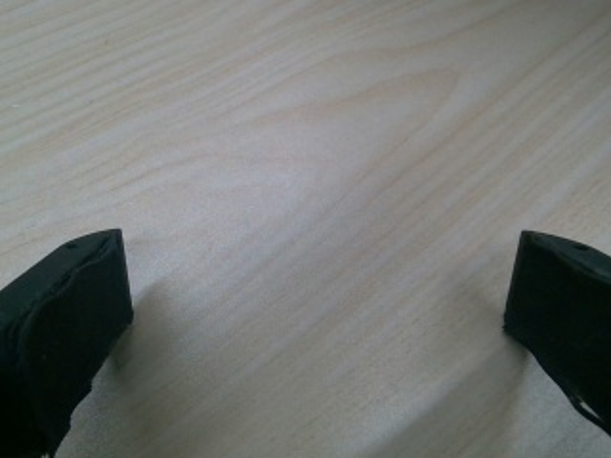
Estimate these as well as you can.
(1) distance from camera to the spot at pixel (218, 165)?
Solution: 0.116 meters
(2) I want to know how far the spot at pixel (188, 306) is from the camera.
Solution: 0.098 meters
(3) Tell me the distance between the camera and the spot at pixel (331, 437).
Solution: 0.087 meters
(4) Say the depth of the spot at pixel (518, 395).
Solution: 0.093 meters
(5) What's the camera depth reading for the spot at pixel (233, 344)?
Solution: 0.094 meters
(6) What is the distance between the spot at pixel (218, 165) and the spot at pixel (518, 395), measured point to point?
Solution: 0.093 meters
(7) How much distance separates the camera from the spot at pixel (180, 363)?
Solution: 0.092 meters
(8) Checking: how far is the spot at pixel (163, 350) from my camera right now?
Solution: 0.093 meters
